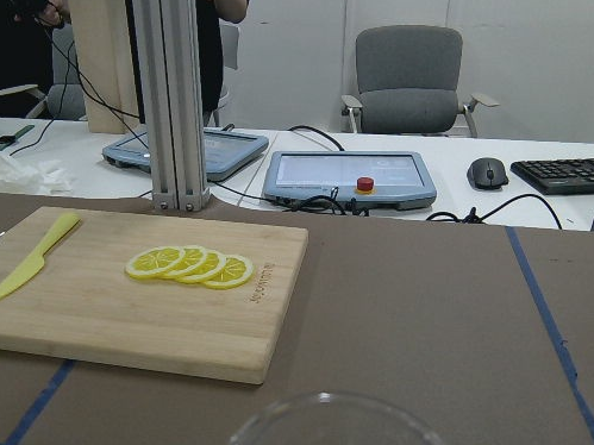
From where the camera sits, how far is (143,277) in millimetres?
514

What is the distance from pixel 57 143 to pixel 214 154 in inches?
16.24

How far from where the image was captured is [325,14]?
7.810 ft

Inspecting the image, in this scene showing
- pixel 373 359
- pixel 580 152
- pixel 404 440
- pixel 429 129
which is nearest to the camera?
pixel 404 440

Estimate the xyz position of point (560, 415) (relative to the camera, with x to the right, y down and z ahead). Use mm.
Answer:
(189, 139, 397)

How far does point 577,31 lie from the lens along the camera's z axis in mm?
2299

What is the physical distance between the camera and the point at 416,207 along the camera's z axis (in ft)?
3.102

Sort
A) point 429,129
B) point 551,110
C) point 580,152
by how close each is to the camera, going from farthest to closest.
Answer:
point 551,110
point 429,129
point 580,152

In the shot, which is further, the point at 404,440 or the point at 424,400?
the point at 424,400

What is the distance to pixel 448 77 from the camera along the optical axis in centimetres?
229.2

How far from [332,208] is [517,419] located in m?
0.548

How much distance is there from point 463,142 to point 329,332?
92.1 centimetres

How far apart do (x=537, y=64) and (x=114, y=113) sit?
1.844 m

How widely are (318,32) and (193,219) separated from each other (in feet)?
6.466

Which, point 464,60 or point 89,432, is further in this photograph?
point 464,60

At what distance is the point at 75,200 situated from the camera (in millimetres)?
716

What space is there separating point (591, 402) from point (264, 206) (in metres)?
0.629

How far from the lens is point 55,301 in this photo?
0.484 meters

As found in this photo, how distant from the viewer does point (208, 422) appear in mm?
384

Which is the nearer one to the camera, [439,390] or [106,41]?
[439,390]

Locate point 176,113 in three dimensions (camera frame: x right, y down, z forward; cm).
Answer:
(-13.7, -12.4, 62.9)

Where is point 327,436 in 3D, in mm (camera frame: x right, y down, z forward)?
(21, 146, 373)

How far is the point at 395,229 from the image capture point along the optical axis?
0.660 m
